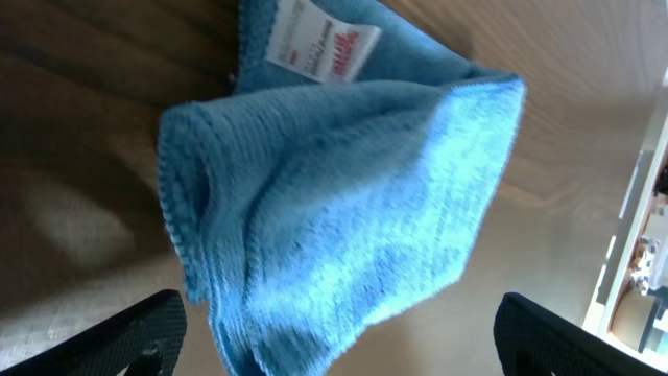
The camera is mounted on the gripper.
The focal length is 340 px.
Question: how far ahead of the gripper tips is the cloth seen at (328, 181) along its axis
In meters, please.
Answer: 0.026m.

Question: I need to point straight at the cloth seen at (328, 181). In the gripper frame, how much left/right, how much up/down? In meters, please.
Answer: Left 0.002m; up 0.028m.

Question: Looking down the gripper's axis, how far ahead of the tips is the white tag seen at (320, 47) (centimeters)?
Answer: 5.2cm.

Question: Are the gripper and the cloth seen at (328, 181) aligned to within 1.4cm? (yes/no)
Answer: No.

